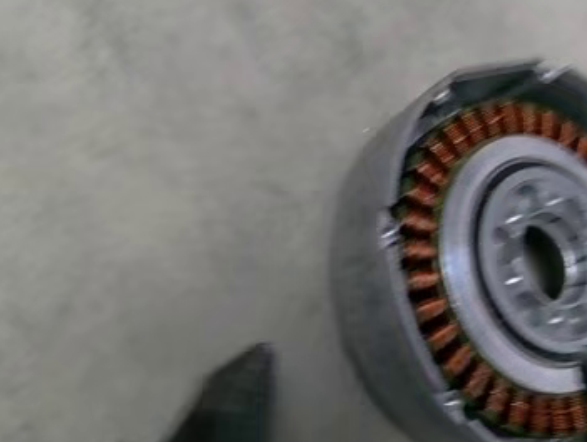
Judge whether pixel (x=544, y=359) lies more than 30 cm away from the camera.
No.
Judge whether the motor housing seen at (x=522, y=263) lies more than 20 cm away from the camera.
No.
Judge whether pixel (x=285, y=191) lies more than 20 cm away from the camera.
No.
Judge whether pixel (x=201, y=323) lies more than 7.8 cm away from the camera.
Yes.
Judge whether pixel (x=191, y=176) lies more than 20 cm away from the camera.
No.
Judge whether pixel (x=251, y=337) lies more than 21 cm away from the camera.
No.
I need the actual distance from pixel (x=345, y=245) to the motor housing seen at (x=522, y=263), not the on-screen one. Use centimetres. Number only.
3.7
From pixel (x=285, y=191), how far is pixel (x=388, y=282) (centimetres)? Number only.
2.9
